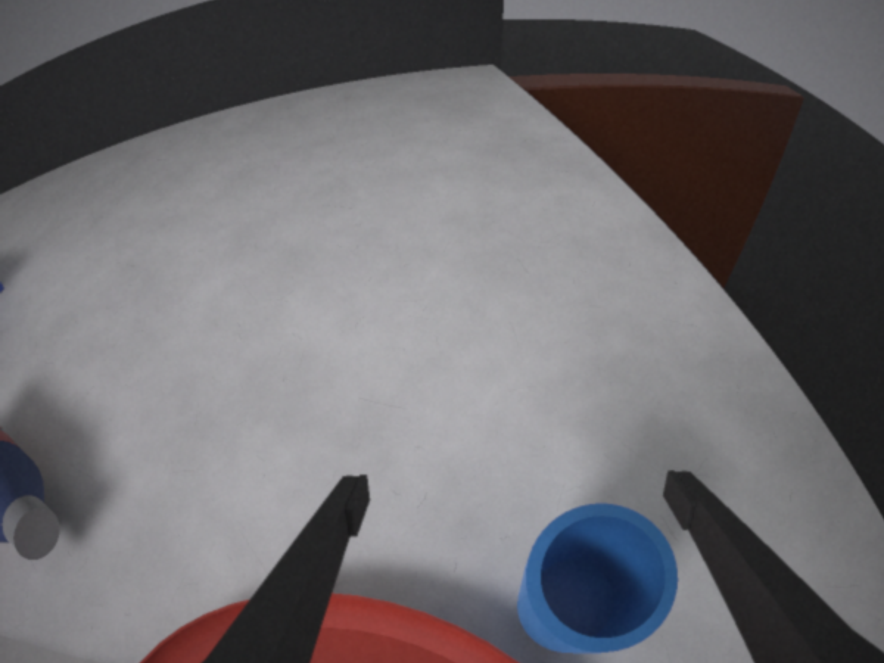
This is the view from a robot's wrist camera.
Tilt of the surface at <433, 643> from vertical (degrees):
61°
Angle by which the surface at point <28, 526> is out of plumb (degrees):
0°
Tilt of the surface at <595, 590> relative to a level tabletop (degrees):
0°
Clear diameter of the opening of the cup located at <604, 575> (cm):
4.1 centimetres
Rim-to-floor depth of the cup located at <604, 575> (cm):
5.1 centimetres
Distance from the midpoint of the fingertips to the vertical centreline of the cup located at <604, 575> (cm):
3.4 centimetres
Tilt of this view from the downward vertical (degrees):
41°
